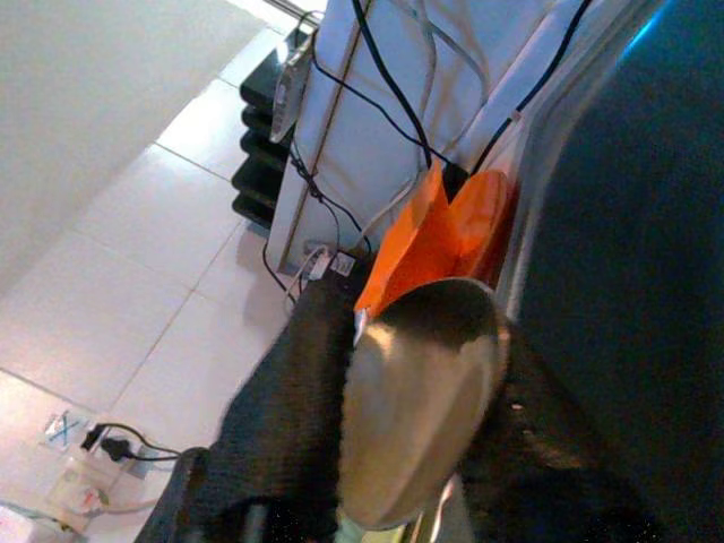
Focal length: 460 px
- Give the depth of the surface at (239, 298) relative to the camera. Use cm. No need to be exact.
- It's roughly 93 cm from the lens.
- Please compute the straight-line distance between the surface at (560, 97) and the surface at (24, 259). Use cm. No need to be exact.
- roughly 96 cm
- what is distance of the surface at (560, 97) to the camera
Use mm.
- Estimated at 382 mm.
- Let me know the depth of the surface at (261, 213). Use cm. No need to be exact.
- It's about 91 cm away.
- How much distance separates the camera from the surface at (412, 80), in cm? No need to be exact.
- Depth: 50 cm.
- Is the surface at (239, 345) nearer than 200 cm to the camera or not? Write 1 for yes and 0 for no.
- 1
